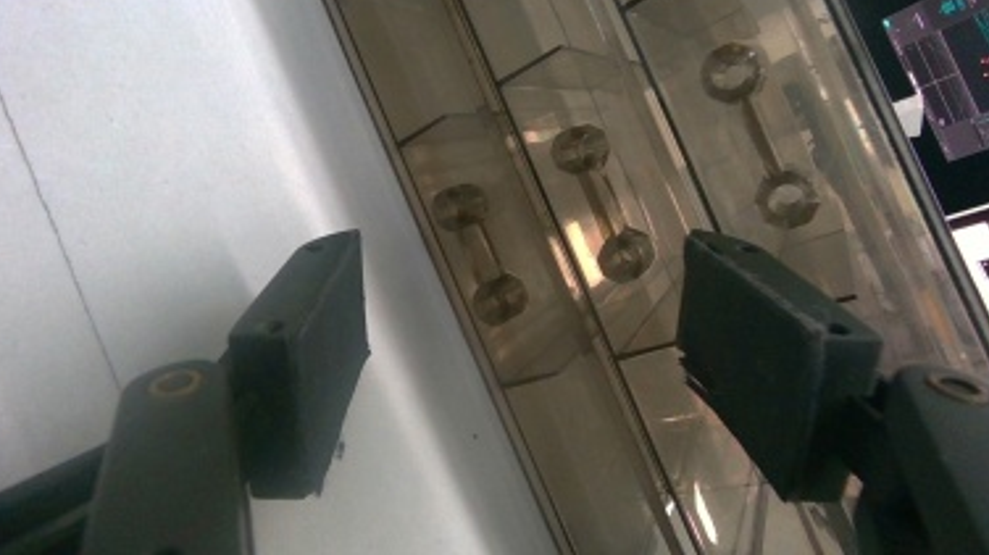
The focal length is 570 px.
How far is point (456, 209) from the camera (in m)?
0.15
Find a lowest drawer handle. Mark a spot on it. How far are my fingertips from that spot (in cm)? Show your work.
Where the fingertips would meet: at (517, 271), depth ~ 11.2 cm
Lowest drawer handle: at (458, 206), depth ~ 14.7 cm
Ahead = object depth - fingertip depth = 14.7 - 11.2 = 3.5 cm
Right of the fingertips ~ -1.2 cm
Down from the fingertips ~ -1.5 cm
Distance = sqrt(ahead**2 + right**2 + down**2) = sqrt(3.5**2 + (-1.2)**2 + (-1.5)**2) = 4.0 cm
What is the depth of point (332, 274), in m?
0.08
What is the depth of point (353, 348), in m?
0.09
